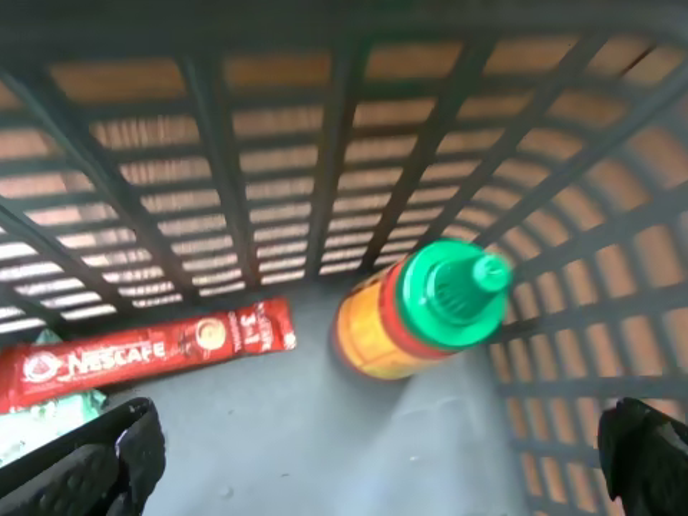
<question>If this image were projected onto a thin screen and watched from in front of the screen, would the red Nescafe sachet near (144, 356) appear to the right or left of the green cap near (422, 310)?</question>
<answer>left</answer>
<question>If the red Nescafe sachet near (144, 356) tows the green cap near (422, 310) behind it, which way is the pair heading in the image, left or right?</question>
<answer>left</answer>
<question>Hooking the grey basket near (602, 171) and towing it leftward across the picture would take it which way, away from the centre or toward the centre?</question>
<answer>toward the centre</answer>
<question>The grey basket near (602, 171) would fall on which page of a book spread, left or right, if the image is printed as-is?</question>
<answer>right</answer>
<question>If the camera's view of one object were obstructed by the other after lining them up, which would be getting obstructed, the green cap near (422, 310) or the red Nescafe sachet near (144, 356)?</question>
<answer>the red Nescafe sachet</answer>
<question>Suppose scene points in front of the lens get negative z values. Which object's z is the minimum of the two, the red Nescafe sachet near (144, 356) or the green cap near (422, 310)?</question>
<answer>the red Nescafe sachet</answer>
